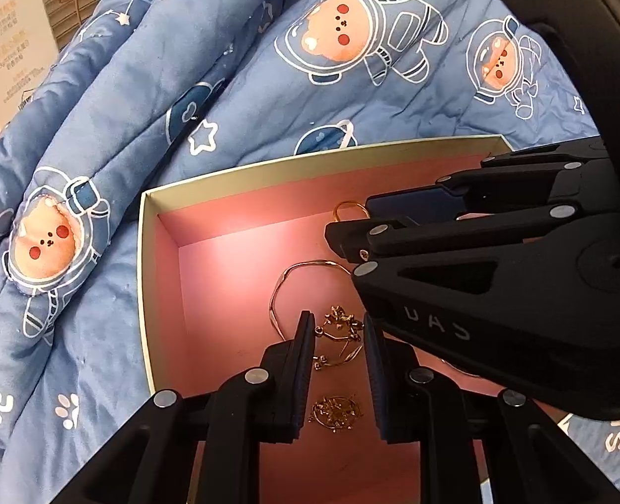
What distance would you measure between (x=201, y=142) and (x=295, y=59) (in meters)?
0.072

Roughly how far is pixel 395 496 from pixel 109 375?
14.8 cm

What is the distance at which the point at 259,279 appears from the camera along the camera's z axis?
155 millimetres

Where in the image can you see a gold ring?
[349, 206]

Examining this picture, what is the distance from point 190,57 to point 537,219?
16.5cm

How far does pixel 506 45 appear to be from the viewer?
0.545ft

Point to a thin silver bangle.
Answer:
(278, 298)

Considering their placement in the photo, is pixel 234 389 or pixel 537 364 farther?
pixel 234 389

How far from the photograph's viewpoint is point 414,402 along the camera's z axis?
0.233 ft

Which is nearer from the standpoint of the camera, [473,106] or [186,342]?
[186,342]

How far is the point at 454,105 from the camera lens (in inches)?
7.69

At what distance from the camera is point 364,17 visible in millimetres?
137

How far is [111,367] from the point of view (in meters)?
0.122

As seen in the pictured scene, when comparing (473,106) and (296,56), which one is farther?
(473,106)

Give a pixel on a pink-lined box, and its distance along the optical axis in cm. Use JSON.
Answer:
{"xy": [144, 263], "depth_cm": 10.5}

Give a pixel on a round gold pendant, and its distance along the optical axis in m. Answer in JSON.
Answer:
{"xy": [337, 412], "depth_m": 0.123}

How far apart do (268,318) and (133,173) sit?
103mm

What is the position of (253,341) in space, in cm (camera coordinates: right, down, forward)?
(-2.8, 4.2, 14.0)

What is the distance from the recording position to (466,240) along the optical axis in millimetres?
70

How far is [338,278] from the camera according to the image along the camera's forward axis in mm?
156

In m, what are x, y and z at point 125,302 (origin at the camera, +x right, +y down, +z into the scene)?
(-0.099, 0.028, 0.140)
